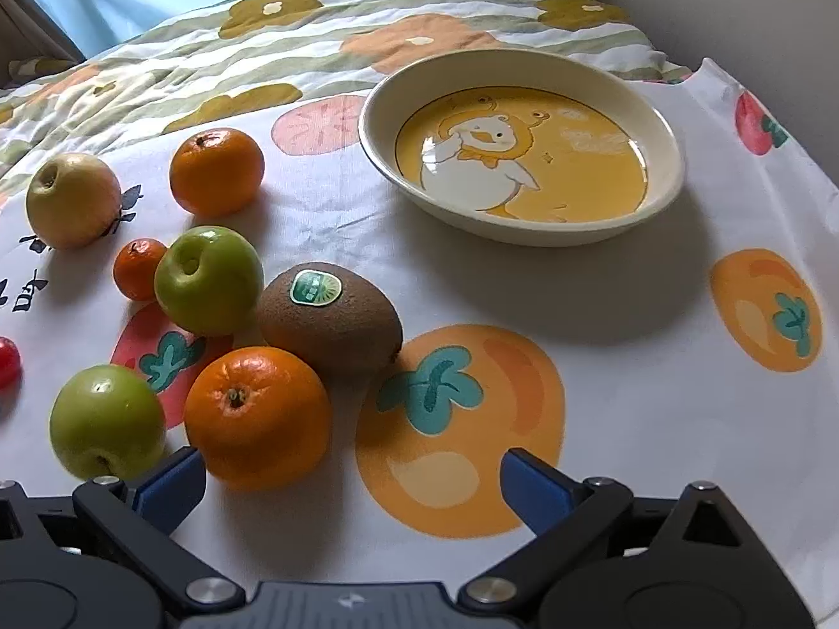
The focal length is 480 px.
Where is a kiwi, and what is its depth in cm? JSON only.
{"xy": [319, 311], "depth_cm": 19.1}
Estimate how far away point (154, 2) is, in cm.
119.6
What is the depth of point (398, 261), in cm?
24.3
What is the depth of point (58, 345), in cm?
25.9
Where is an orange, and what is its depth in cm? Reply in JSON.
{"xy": [255, 412], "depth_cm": 16.5}
